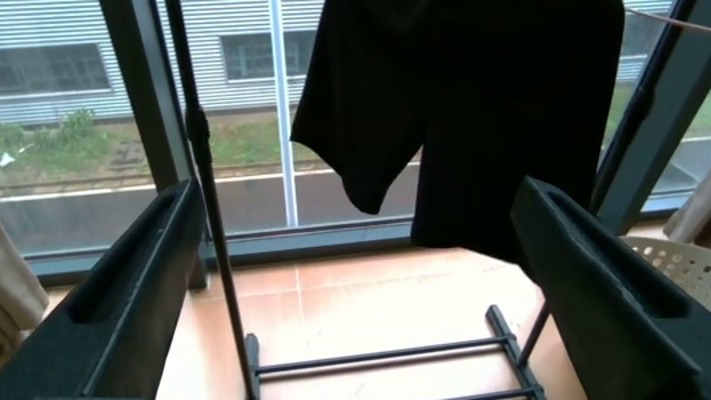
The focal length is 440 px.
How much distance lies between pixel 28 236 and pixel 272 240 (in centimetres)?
71.3

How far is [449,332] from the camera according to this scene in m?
1.24

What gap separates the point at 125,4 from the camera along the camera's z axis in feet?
2.75

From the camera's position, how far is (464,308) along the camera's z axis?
4.268 feet

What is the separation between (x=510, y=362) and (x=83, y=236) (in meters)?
1.27

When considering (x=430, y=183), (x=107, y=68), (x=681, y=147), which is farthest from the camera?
(x=681, y=147)

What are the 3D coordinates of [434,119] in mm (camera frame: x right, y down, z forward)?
(115, -118, 650)

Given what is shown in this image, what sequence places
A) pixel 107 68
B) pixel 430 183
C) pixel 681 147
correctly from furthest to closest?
pixel 681 147, pixel 107 68, pixel 430 183

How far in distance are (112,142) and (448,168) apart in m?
0.90

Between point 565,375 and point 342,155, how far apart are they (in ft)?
2.88

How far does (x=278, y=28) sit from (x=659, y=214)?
1.42 meters

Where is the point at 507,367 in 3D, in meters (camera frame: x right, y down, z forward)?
(0.403, 0.444, 1.163)

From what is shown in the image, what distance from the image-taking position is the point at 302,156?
4.194 ft

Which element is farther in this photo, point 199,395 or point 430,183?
point 199,395

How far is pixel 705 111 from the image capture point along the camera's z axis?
54.62 inches

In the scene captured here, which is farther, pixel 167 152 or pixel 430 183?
pixel 167 152

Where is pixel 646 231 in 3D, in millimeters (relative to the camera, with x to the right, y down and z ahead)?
(1008, 110, 1559)

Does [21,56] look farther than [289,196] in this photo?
No

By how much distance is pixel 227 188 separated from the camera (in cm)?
128.3

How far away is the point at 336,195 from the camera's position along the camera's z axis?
4.547 feet

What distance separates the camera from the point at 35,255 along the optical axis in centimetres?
124.3

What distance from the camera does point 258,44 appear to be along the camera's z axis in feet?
3.48

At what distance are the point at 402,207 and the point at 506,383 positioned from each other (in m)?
0.61
